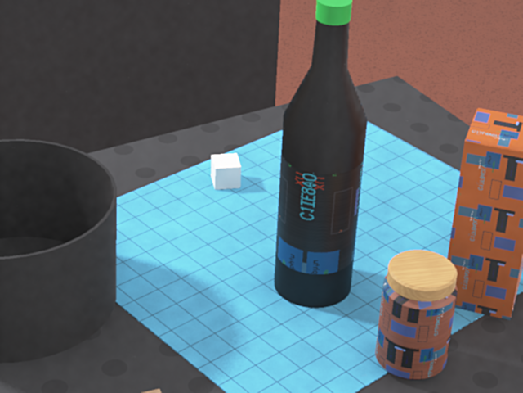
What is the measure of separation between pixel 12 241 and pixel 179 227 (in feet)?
0.562

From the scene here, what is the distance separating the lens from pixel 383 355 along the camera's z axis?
107.7 centimetres

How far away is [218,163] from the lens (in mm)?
1325

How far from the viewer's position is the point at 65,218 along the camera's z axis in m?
1.214

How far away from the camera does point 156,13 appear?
5.636 ft

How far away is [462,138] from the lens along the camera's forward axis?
1452mm

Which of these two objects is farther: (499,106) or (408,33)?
(408,33)

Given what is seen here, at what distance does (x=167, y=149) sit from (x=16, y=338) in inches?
15.69

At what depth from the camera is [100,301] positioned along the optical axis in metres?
1.109

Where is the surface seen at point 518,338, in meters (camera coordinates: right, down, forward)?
(0.241, 0.133, 1.137)

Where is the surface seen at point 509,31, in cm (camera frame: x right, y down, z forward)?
(79.5, -52.8, 389.1)

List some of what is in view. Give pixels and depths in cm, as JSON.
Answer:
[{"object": "block", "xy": [225, 171], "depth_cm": 132.1}, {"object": "box", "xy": [489, 215], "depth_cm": 110.6}]

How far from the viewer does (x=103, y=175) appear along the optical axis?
3.758 feet

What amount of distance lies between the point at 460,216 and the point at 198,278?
0.265 meters

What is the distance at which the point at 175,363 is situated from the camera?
1088 millimetres

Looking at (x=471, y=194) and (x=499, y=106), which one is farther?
(x=499, y=106)

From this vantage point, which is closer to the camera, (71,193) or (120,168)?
(71,193)

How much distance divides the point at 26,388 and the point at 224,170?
1.210 feet
